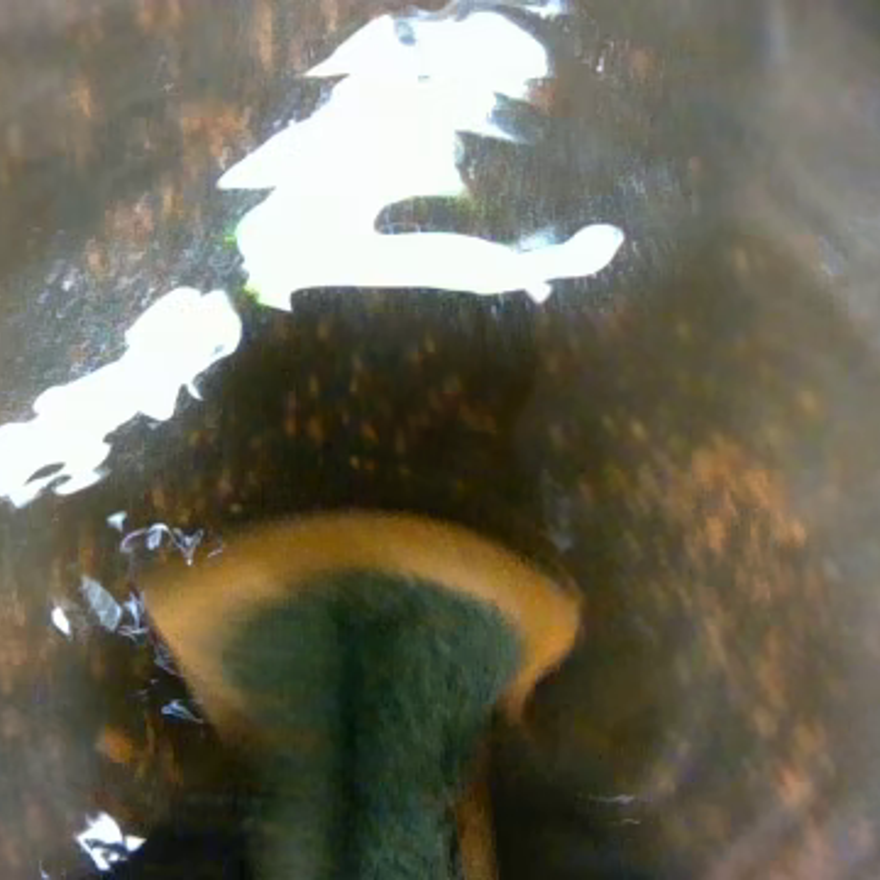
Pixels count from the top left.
What tool-frame translation puts the tip on the green-and-yellow sponge @ (367, 673)? In inches, please. -> left 0.0, up 0.7 and back 0.5
